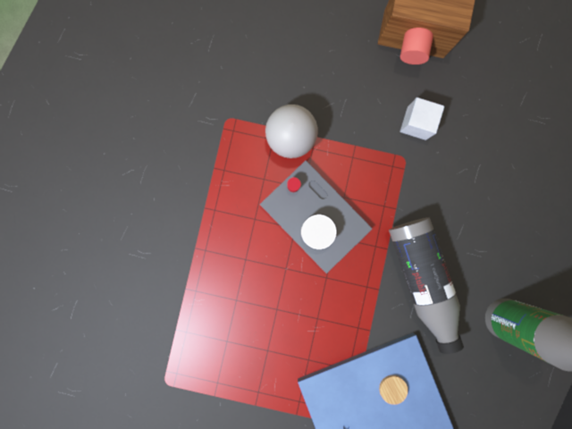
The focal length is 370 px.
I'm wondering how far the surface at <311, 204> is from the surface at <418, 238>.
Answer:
5.5 inches.
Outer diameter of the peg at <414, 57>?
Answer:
1.4 inches.
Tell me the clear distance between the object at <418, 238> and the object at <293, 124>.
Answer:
5.7 inches.
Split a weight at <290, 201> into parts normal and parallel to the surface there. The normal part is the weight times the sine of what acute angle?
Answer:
90 degrees.
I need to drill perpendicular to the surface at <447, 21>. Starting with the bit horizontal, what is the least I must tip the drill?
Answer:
89 degrees.
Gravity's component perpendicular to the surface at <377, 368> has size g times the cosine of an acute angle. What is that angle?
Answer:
0 degrees.
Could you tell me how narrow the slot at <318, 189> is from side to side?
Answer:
0.5 inches.
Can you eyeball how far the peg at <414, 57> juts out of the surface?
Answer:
1.1 inches.
